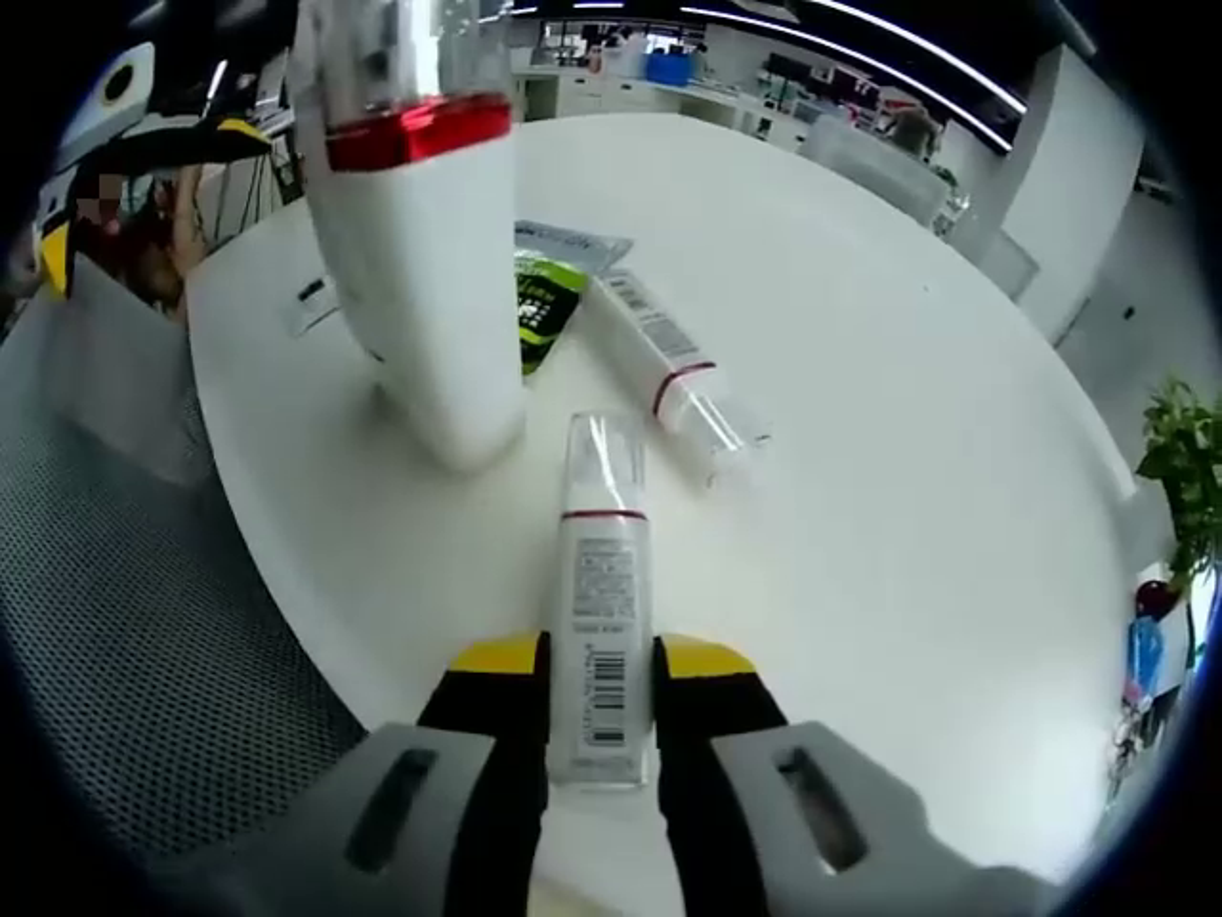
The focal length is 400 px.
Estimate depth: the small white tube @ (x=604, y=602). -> The small white tube @ (x=604, y=602) has a depth from the camera of 10.2 centimetres.
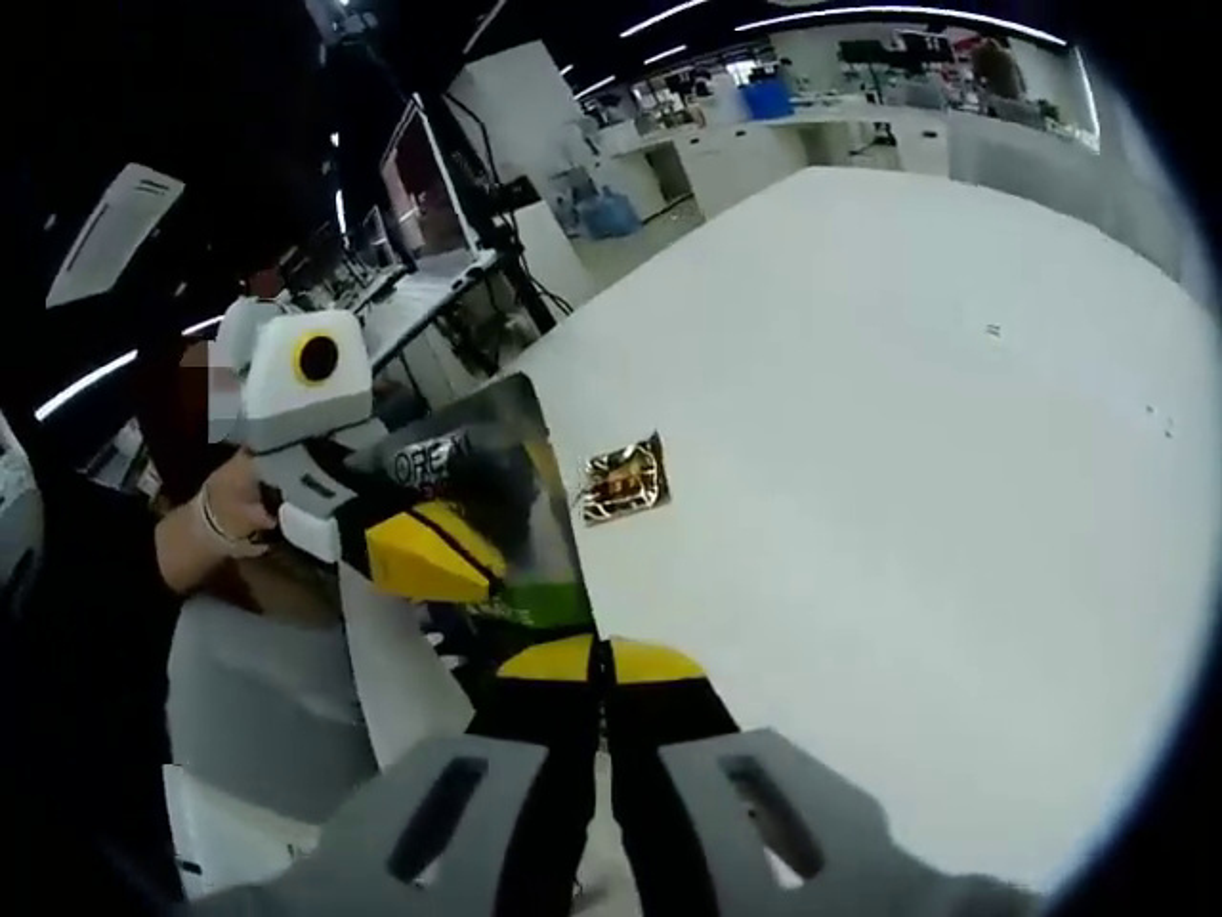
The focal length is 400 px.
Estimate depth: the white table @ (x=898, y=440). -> The white table @ (x=898, y=440) has a depth from the camera of 20.7 centimetres.
